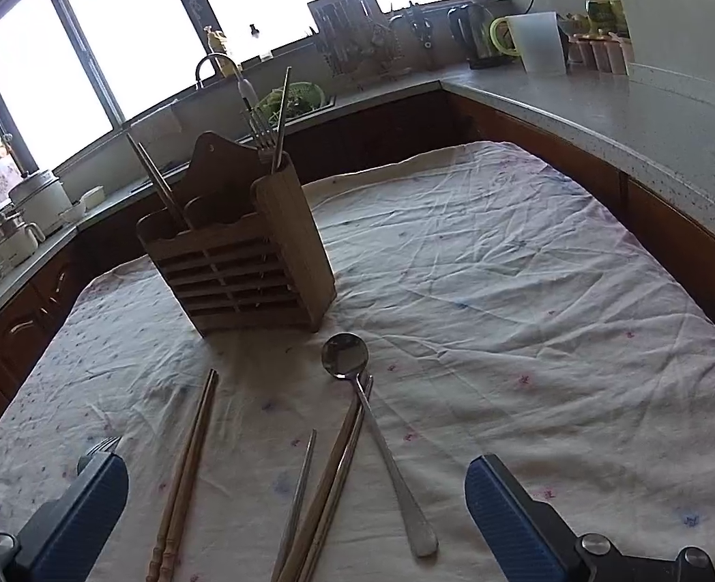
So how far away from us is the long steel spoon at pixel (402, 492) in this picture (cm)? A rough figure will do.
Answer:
about 21 centimetres
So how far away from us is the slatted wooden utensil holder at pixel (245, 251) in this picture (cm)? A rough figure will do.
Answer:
about 34 centimetres
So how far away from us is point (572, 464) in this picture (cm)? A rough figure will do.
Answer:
about 19 centimetres
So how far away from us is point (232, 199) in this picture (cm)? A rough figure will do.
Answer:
about 37 centimetres
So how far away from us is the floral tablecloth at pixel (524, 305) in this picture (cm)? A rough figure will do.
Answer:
about 31 centimetres
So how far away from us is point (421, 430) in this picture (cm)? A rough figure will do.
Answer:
about 24 centimetres
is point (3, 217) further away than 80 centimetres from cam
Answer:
yes
